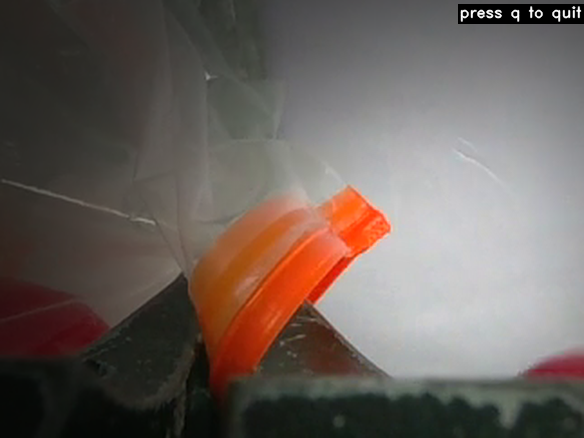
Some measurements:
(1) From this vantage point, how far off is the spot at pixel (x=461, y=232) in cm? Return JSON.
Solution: {"estimate_cm": 75}
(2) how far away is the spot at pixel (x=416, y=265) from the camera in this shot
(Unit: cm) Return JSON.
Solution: {"estimate_cm": 78}
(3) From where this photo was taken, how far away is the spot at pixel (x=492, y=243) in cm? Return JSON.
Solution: {"estimate_cm": 74}
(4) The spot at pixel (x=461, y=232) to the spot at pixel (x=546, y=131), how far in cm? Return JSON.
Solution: {"estimate_cm": 13}
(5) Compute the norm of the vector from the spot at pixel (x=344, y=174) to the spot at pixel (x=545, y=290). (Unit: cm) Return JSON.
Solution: {"estimate_cm": 24}
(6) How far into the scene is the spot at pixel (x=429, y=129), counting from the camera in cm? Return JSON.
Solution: {"estimate_cm": 76}
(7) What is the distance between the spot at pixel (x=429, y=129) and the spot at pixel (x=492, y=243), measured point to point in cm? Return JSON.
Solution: {"estimate_cm": 14}
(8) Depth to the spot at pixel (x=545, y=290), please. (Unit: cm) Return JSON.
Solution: {"estimate_cm": 72}
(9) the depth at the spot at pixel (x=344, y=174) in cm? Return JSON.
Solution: {"estimate_cm": 80}
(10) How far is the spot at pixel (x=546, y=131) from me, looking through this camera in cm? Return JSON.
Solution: {"estimate_cm": 71}
